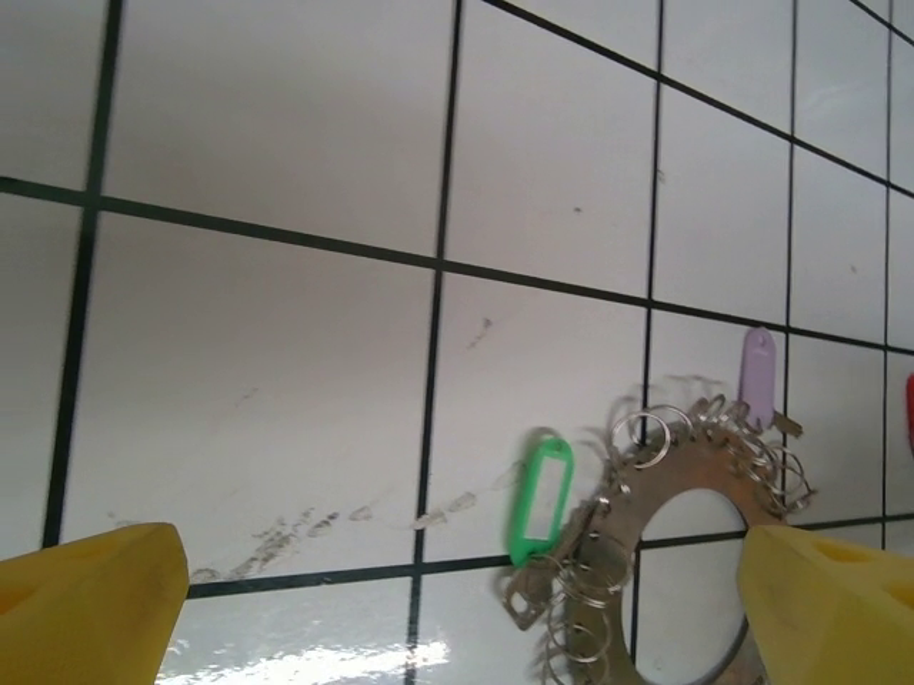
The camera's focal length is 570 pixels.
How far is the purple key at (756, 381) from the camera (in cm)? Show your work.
Actual span: about 4.8 cm
Edge pixels: (755, 427), (759, 327)
Span in pixels = sqrt((759 - 755)^2 + (427 - 327)^2) = 100 px
Distance from the camera = focal length * actual span / span in pixels = 570 * 4.8 / 100 = 27.4 cm
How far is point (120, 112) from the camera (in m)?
0.15
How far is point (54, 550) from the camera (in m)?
0.08
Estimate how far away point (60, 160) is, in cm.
13.9
